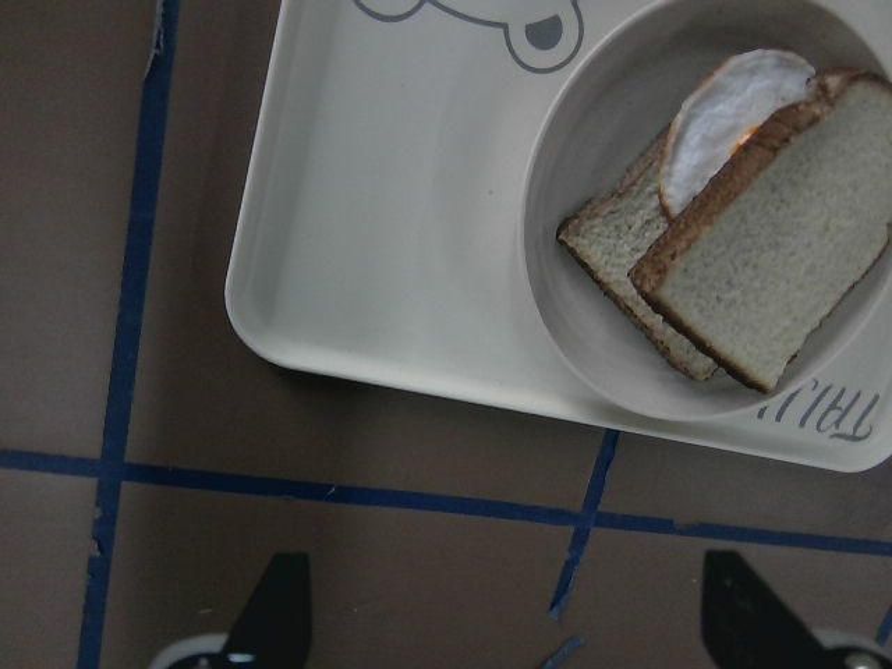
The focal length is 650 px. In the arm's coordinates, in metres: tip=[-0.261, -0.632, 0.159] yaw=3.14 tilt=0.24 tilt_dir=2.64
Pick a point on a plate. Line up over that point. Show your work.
Plate: at (623, 94)
Where the gripper would land: (411, 393)
Offset right in the picture ≈ 0.103 m
Offset up in the picture ≈ 0.132 m
Picture right, in the arm's axes = (cos(yaw), sin(yaw)) = (cos(3.14), sin(3.14)) = (-1.000, 0.002)
Picture up, in the arm's axes = (-sin(yaw), cos(yaw)) = (-0.002, -1.000)
Move = offset right × picture right + offset up × picture up = 0.103 × (-1.000, 0.002) + 0.132 × (-0.002, -1.000) = (-0.103, -0.132) m
Target = tip + move = (-0.261, -0.632) + (-0.103, -0.132) = (-0.364, -0.764) m
Distance to move = √((-0.103)² + (-0.132)²) = 0.167 m
Already lined up (within 0.02 m)? 0.167 ≥ 0.02, so no
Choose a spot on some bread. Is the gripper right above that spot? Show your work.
Bread: at (788, 226)
Where the gripper would land: (411, 393)
Offset right in the picture ≈ 0.161 m
Offset up in the picture ≈ 0.072 m
Picture right, in the arm's axes = (cos(yaw), sin(yaw)) = (cos(3.14), sin(3.14)) = (-1.000, 0.002)
Picture up, in the arm's axes = (-sin(yaw), cos(yaw)) = (-0.002, -1.000)
Move = offset right × picture right + offset up × picture up = 0.161 × (-1.000, 0.002) + 0.072 × (-0.002, -1.000) = (-0.161, -0.072) m
Target = tip + move = (-0.261, -0.632) + (-0.161, -0.072) = (-0.422, -0.704) m
Distance to move = √((-0.161)² + (-0.072)²) = 0.176 m
Lined up (within 0.02 m)? 0.176 ≥ 0.02, so no
